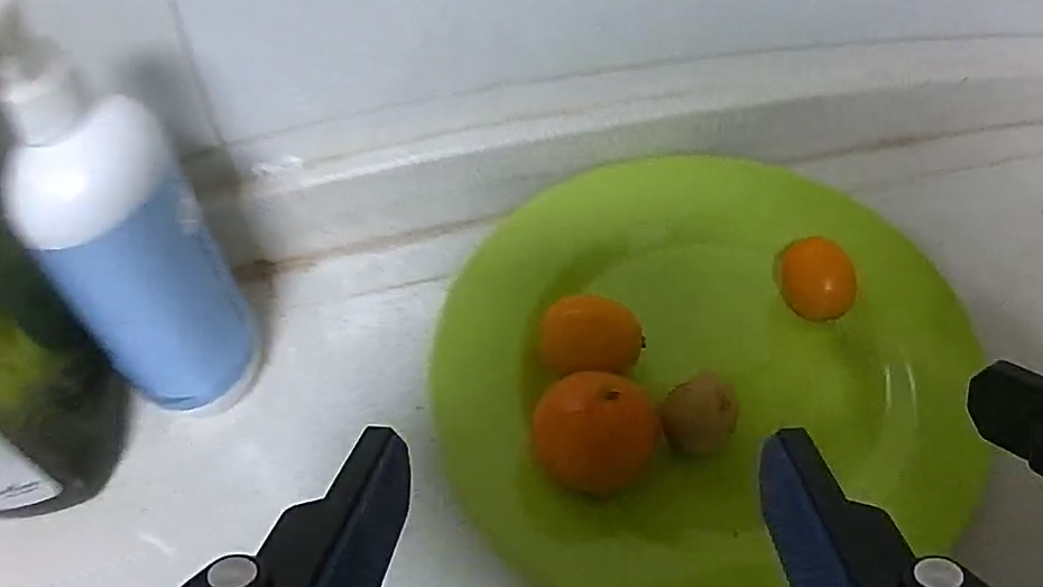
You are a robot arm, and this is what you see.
(1) Suppose the robot wants the green plate at column 682, row 238 to leave its view as fast as possible. Should it rotate the camera left or right?
A. right B. left
Solution: B. left
(2) What sign is the green plate at column 682, row 238's horizontal offset from centre if rightward counts as positive, negative or positive?
A. positive B. negative
Solution: A. positive
